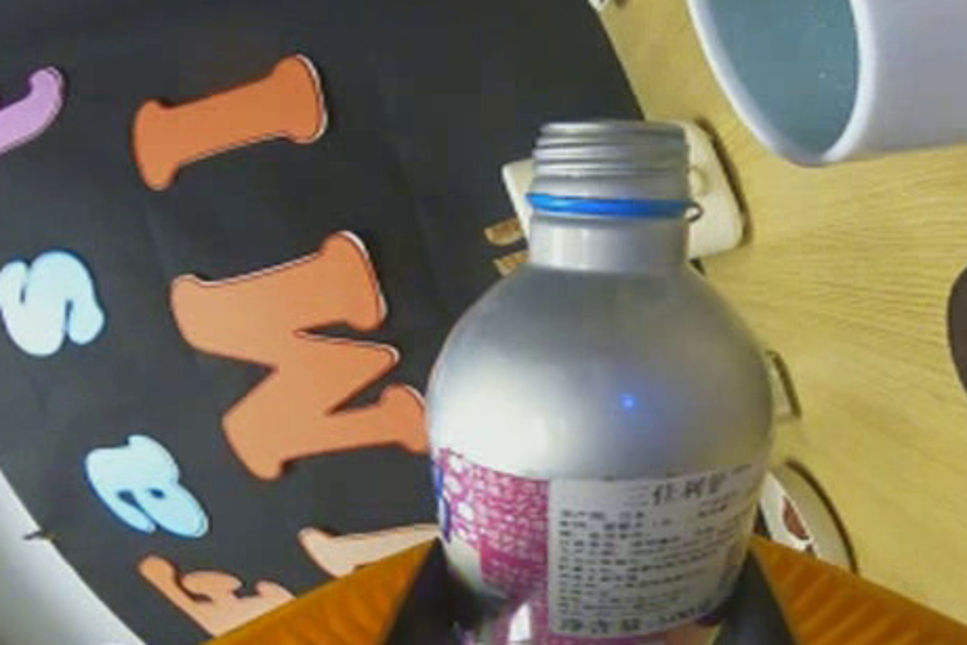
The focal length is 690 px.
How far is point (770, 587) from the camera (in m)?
0.116
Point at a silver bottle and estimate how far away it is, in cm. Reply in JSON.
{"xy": [600, 398], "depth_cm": 9.8}
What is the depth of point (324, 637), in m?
0.099
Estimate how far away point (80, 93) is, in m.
0.701
